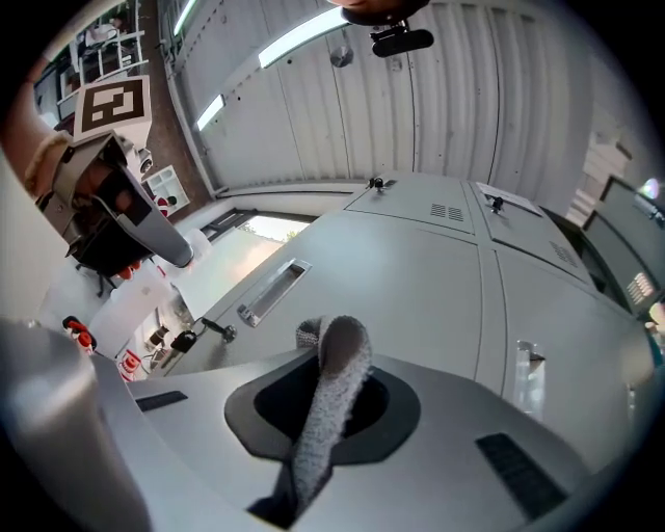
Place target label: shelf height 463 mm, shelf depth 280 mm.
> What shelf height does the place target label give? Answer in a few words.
463 mm
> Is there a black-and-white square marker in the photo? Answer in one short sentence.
Yes, there is a black-and-white square marker in the upper left.
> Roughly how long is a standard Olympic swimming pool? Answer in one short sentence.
An Olympic swimming pool is 50 metres long.
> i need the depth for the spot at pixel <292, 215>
239.5 cm
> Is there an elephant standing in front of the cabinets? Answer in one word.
No
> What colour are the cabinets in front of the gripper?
Light grey
